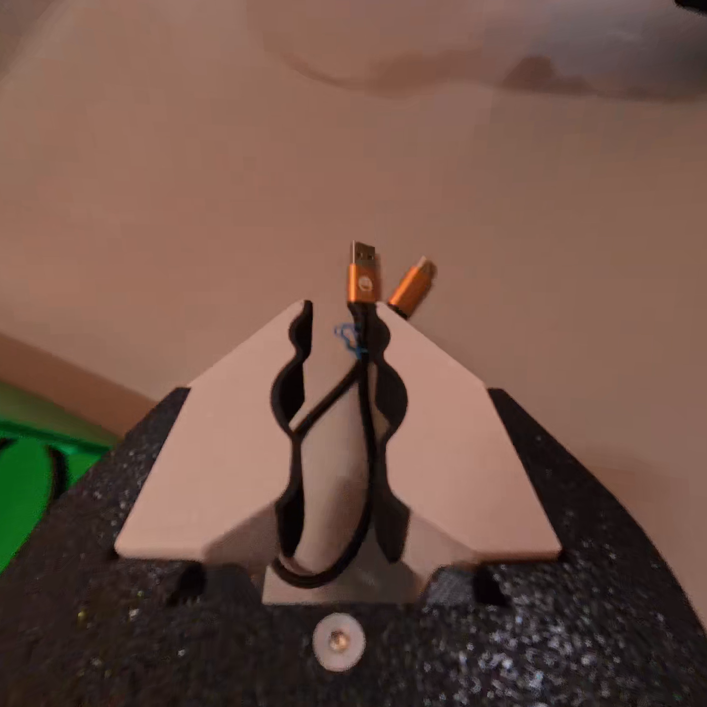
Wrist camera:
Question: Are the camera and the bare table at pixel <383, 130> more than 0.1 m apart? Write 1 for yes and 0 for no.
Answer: 1

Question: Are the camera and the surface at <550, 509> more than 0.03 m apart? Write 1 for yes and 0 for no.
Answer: 1

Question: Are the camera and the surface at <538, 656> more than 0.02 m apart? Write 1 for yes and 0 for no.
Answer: 1

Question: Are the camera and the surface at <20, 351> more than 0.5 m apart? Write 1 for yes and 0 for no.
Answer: 0

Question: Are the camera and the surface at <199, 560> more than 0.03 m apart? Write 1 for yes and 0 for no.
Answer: 1

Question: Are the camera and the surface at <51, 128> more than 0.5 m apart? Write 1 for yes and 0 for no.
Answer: 0

